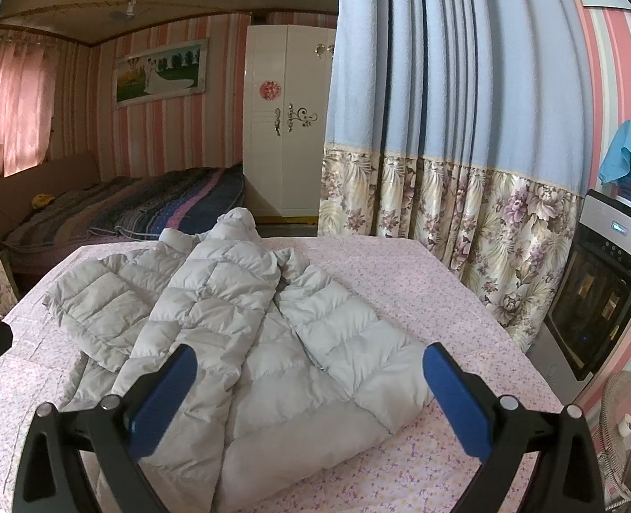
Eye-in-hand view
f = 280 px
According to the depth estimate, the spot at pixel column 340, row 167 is 0.69 m from the camera.
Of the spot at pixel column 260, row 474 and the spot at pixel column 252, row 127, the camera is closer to the spot at pixel column 260, row 474.
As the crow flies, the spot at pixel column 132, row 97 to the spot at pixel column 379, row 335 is 3.81 m.
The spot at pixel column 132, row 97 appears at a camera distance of 2.42 m.
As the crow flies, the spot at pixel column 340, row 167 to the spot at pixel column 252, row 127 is 2.15 m.
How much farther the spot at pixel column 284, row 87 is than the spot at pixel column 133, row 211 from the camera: 0.85 m.
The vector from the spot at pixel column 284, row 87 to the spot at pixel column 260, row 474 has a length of 2.83 m.
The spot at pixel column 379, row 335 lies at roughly 0.30 m from the camera.
